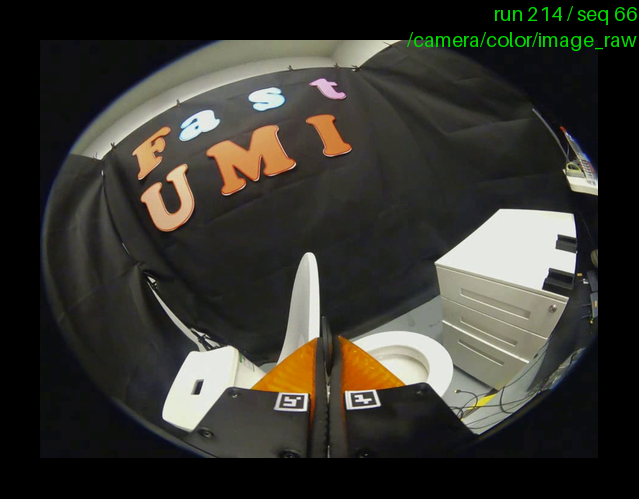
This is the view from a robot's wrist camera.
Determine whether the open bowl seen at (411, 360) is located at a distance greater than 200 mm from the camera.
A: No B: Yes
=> B
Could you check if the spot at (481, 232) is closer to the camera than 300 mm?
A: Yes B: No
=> B
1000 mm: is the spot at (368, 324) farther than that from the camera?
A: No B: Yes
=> B
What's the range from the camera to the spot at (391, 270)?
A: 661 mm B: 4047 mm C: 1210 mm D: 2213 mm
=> C
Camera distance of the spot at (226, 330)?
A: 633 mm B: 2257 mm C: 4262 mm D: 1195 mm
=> D
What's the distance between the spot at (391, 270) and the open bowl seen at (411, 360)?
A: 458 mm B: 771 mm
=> B
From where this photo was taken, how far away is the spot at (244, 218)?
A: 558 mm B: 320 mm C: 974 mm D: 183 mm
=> C
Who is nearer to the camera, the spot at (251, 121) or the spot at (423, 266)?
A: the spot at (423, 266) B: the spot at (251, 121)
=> B
